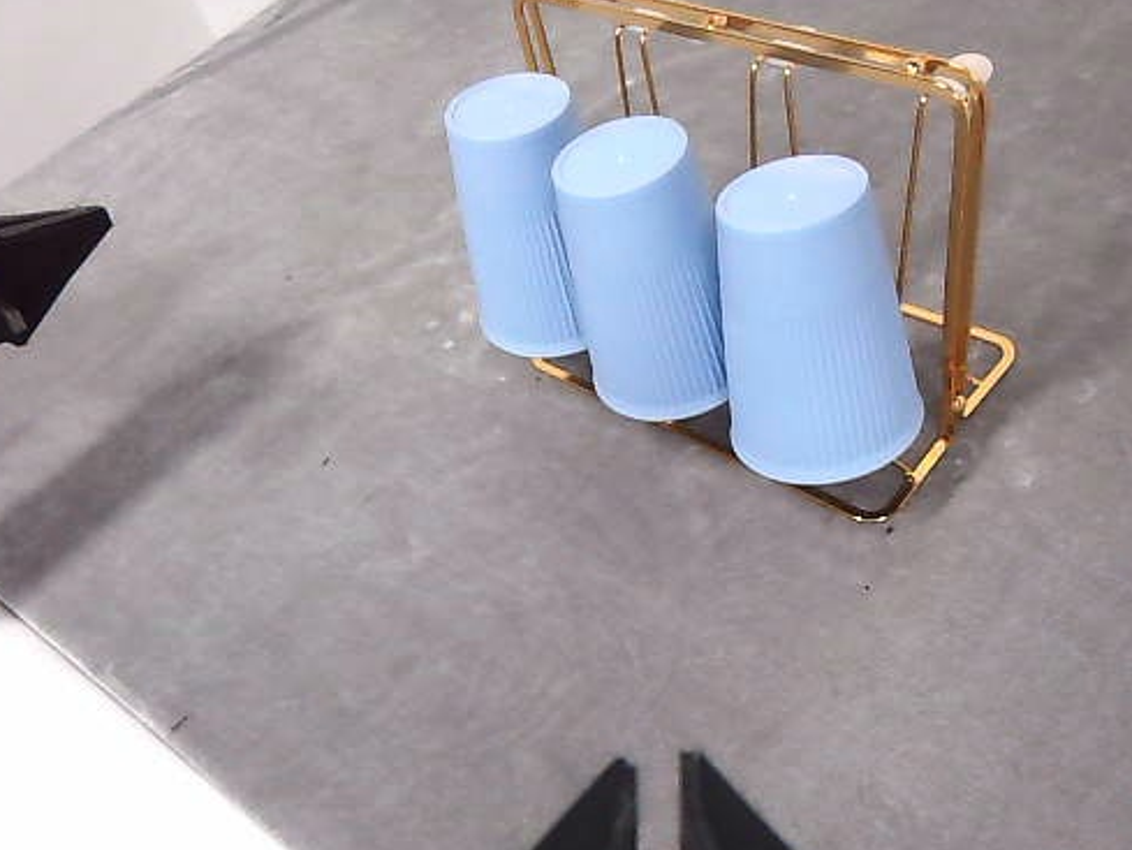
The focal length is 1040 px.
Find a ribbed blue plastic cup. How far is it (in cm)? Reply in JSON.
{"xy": [827, 404], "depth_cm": 39.9}
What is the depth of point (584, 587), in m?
0.475
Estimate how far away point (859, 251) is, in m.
0.371
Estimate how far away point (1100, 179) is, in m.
0.574
